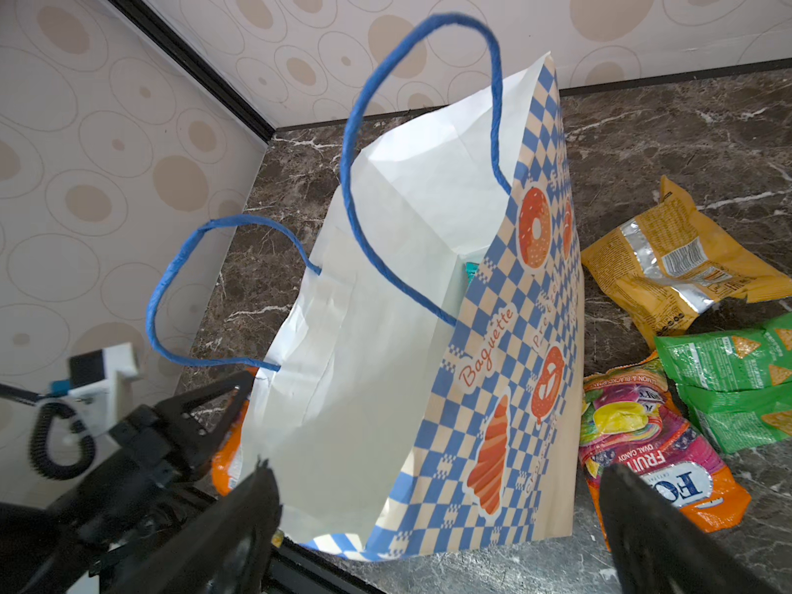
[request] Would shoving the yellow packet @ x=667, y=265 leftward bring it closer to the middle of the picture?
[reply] yes
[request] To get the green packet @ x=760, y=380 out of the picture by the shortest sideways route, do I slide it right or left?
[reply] right
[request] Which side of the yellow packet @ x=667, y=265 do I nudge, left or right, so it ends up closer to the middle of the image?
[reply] right
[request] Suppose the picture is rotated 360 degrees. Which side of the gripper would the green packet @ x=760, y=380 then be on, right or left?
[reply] right
